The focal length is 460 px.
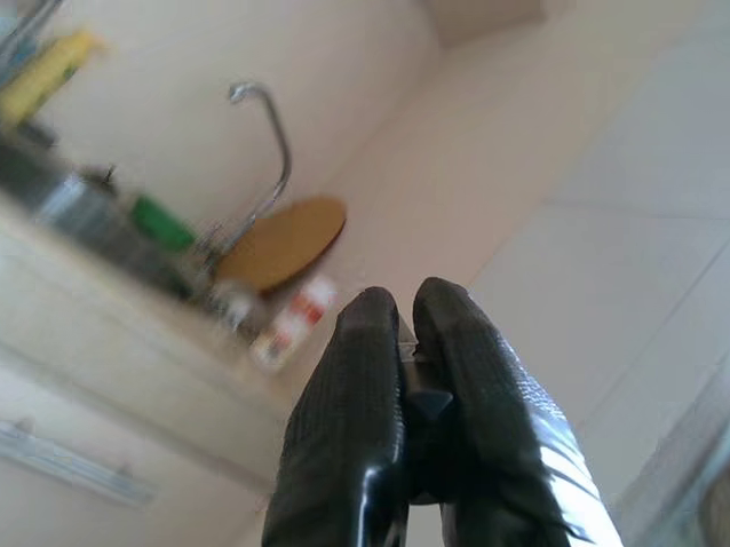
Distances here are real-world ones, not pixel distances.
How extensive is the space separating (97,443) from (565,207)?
1.823ft

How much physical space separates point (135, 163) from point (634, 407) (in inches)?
34.04

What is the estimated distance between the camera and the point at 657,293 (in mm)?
418

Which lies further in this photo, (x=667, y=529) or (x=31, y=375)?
(x=31, y=375)

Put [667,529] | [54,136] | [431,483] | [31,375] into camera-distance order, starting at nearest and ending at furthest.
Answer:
1. [431,483]
2. [667,529]
3. [31,375]
4. [54,136]

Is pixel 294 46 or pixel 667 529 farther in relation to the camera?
pixel 294 46

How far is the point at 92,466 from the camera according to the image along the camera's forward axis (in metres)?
0.397

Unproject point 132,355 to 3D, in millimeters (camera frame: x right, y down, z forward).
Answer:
(-199, 70, 394)

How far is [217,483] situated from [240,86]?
730 millimetres

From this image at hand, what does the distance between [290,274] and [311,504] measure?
786mm

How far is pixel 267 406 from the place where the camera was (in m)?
0.464

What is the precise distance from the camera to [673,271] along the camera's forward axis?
422 millimetres

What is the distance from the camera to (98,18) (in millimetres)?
792

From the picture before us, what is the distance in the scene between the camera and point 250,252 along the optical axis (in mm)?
911

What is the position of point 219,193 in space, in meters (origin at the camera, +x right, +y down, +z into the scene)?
(-0.293, -0.160, 0.926)

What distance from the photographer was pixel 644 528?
1.010 ft

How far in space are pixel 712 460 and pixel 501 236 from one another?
36.5 centimetres

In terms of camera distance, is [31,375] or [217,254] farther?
[217,254]

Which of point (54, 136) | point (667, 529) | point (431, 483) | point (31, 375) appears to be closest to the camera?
point (431, 483)

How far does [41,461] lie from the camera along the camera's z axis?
38.1 cm

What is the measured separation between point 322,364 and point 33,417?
1.347ft

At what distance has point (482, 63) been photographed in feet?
3.088

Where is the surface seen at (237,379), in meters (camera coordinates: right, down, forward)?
(-0.125, 0.103, 0.453)
